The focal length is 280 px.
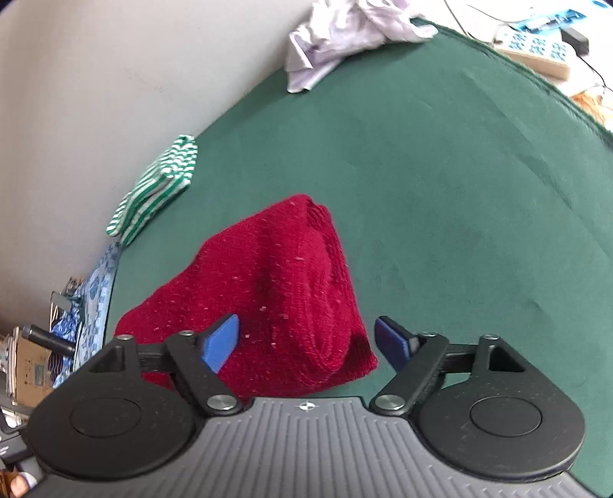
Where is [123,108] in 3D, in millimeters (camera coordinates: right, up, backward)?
(-405, 313, -481)

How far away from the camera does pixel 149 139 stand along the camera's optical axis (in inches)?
22.01

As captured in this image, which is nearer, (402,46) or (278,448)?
(278,448)

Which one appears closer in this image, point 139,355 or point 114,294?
point 139,355

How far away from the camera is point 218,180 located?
1.322 feet

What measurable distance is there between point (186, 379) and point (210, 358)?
28 millimetres

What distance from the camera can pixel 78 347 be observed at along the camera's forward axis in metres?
0.59

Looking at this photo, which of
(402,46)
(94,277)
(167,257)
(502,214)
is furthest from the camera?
(94,277)

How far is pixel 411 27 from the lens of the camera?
28.9cm

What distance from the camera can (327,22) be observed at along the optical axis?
0.36 metres

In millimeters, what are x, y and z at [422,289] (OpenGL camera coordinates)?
(72, -24, -171)

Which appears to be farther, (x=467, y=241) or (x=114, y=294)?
(x=114, y=294)

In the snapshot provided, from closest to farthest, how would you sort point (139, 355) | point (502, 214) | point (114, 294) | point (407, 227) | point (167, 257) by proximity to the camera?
point (139, 355) < point (502, 214) < point (407, 227) < point (167, 257) < point (114, 294)

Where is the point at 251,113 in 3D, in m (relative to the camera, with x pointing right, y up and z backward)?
(-0.098, 0.239, -0.457)

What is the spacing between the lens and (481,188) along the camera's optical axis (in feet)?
0.57

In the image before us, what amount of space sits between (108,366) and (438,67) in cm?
36.7

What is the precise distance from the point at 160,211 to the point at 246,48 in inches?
14.33

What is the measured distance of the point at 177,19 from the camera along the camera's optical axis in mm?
372

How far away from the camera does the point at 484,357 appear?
71 mm

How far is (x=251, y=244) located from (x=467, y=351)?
130 mm

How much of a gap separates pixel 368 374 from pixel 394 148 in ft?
0.61

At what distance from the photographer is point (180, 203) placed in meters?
0.45
